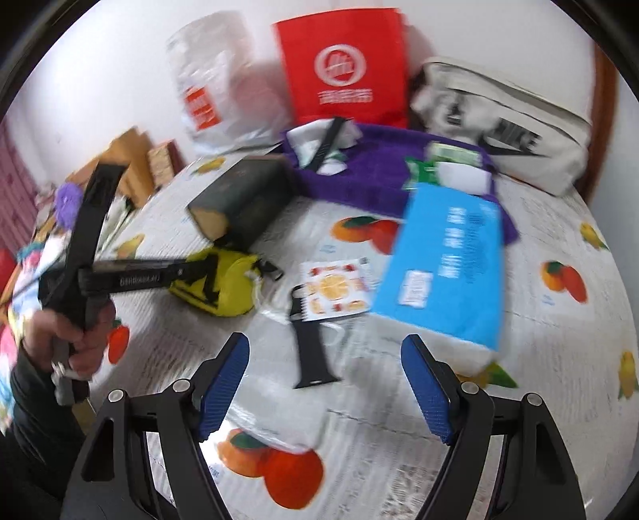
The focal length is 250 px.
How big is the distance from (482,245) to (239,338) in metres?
0.173

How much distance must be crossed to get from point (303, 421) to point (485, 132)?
452 millimetres

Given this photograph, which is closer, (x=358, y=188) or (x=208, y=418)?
(x=208, y=418)

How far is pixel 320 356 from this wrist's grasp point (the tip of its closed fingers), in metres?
0.062

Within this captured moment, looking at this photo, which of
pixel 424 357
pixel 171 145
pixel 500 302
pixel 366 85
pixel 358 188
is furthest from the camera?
pixel 171 145

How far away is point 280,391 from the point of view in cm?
17.0

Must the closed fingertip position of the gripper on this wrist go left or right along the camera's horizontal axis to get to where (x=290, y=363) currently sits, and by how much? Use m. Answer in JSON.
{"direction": "left", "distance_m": 0.028}

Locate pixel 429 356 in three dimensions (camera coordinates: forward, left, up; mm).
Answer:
(89, -42, -34)

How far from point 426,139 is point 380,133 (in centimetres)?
8.6

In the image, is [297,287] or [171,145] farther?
[171,145]

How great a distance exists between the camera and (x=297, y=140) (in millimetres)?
358

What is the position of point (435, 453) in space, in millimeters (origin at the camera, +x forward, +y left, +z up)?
(123, -77, -125)

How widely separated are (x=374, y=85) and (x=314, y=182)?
0.247 m

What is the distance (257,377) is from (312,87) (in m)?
0.483

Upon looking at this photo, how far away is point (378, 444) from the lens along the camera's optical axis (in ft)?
0.445

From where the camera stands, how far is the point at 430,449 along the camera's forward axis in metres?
0.125

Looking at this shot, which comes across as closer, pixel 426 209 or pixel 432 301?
pixel 432 301

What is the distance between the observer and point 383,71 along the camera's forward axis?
0.314 m

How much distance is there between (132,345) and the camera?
207 millimetres

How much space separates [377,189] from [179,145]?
824 mm

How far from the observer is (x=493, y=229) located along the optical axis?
16.7 centimetres

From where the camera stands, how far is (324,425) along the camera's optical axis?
15.0 cm

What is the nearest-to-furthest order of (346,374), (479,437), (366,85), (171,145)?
1. (479,437)
2. (346,374)
3. (366,85)
4. (171,145)

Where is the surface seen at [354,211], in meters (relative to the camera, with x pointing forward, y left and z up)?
(0.290, -0.036, 0.072)

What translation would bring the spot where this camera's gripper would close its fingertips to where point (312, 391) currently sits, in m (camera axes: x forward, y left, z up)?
(0.038, 0.010, -0.052)

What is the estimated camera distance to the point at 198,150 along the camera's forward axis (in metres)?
0.504

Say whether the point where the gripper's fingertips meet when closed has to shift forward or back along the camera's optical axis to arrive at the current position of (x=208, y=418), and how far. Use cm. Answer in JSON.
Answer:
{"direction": "back", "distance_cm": 6.6}
